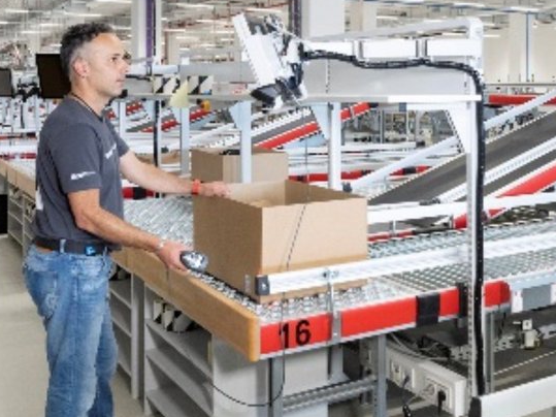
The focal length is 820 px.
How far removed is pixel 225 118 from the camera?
10260mm

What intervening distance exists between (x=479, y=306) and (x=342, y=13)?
28.1ft

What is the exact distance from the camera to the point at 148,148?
8213mm

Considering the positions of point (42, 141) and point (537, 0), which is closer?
point (42, 141)

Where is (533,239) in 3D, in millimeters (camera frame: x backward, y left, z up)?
(-3087, -985, -122)

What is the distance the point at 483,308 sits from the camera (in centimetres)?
275

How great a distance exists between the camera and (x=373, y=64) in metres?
2.52

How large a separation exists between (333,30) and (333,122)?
7302 millimetres

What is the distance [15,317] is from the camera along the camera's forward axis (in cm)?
575

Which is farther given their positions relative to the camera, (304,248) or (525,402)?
(304,248)

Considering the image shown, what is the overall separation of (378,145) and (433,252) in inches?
217

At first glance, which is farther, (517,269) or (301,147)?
(301,147)

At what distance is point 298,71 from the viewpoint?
8.71 feet

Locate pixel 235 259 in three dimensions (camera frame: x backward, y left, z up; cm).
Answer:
(-276, 14, -17)

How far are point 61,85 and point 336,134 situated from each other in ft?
6.89

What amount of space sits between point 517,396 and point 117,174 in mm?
1707

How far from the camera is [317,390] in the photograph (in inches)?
121

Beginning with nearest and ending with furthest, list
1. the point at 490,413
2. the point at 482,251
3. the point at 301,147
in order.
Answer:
the point at 490,413 → the point at 482,251 → the point at 301,147

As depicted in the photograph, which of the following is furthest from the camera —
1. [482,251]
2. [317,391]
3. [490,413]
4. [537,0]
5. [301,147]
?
[537,0]

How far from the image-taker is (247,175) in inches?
149

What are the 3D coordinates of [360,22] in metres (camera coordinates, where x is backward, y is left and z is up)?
(-17.93, -1.82, 4.10)

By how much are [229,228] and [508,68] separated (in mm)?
22895

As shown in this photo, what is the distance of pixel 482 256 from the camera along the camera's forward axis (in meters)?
2.57
